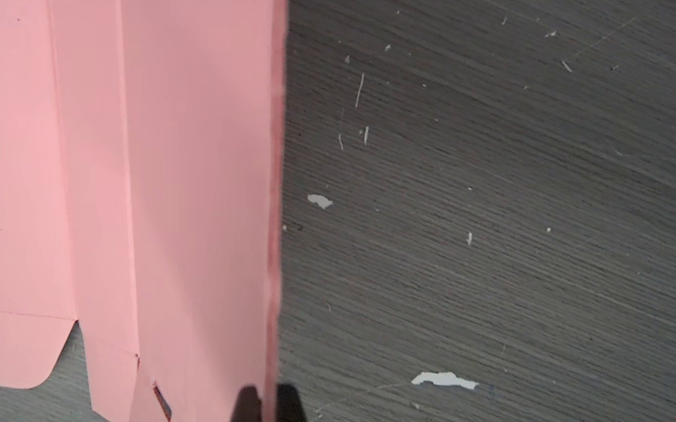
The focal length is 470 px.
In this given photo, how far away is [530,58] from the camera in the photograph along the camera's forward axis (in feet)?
0.837

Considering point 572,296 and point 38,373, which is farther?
point 572,296

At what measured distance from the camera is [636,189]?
0.278 m

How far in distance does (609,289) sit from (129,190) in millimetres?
253

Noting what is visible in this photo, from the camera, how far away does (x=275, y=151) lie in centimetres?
7.3

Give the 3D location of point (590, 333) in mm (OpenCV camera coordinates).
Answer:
(131, 58, 287)

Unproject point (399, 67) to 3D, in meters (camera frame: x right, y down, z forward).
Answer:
(0.030, -0.070, 0.243)

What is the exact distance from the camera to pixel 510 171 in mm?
263

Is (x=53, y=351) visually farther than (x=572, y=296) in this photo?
No

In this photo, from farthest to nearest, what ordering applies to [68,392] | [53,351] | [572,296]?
[572,296]
[68,392]
[53,351]

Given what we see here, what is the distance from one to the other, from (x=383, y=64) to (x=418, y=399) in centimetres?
16.6

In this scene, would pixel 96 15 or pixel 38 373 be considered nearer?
pixel 96 15

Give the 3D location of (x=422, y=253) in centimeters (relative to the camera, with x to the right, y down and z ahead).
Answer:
(4.1, 1.9, 26.2)

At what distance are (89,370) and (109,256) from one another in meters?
0.075

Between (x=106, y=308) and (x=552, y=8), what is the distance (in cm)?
25.5

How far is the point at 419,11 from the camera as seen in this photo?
0.786ft

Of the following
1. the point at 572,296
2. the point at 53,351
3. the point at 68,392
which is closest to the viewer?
the point at 53,351

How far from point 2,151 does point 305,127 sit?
13.6 centimetres

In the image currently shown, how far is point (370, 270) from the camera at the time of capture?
25.8 cm

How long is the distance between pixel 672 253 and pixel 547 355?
0.084m

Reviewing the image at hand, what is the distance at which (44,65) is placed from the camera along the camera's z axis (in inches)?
6.55

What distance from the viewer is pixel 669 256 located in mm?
288

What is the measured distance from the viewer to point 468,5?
0.801ft
